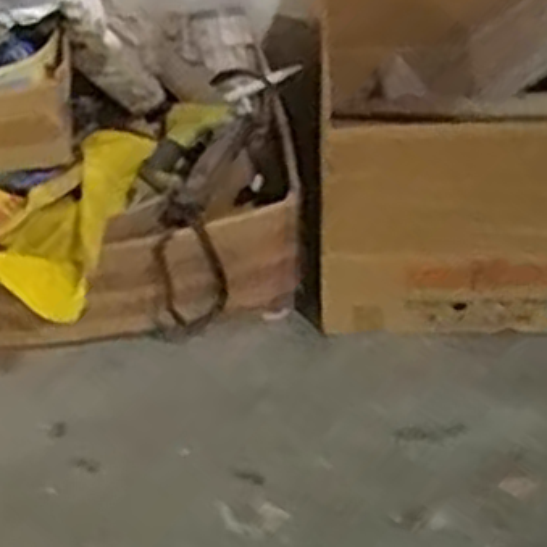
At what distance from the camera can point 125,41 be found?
146.4cm

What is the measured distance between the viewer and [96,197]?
1303mm

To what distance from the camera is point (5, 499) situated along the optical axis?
135.9 centimetres

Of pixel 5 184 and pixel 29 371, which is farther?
pixel 29 371

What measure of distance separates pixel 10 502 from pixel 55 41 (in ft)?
1.87

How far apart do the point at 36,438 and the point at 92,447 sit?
7.7 cm

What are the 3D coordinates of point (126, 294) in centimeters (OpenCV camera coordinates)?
(-19.4, 2.8, 143.7)

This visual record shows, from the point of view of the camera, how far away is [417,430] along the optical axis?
4.555 feet

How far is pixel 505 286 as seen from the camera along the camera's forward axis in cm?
140.0

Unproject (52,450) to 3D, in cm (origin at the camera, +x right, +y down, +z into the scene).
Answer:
(-28.6, 23.0, 140.2)

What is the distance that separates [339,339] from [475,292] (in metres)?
0.20

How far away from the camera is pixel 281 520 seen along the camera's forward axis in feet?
4.38

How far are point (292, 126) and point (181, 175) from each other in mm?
171

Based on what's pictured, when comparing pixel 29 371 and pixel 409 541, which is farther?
pixel 29 371

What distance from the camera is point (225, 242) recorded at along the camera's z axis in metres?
1.40

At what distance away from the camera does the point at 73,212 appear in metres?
1.31

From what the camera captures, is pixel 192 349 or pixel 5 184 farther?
pixel 192 349

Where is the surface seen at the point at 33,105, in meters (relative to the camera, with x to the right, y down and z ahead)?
(-0.282, -0.196, 1.286)

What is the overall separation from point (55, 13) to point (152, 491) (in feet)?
1.94

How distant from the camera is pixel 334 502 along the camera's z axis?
1.34 m

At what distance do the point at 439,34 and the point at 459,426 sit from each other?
554 mm
